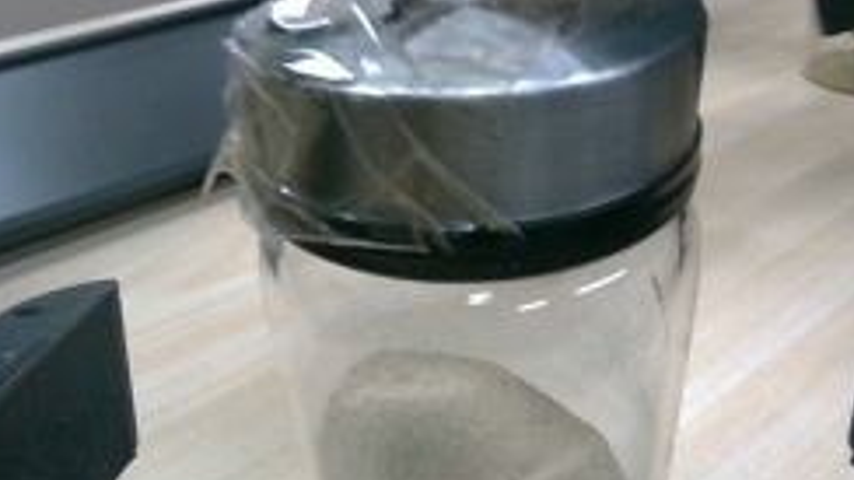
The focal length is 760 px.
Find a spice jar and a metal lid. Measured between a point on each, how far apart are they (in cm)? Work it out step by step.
Spice jar: at (467, 141), depth ≈ 6.8 cm
Metal lid: at (467, 96), depth ≈ 6.7 cm
Difference in the image plane ≈ 0.4 cm
Depth difference = 6.8 − 6.7 = 0.1 cm
Distance = √(difference in the image plane² + depth difference²) = √(0.4² + 0.1²) = 0.4 cm
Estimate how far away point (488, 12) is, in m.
0.084
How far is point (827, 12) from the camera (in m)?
0.260
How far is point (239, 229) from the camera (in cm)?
26.2
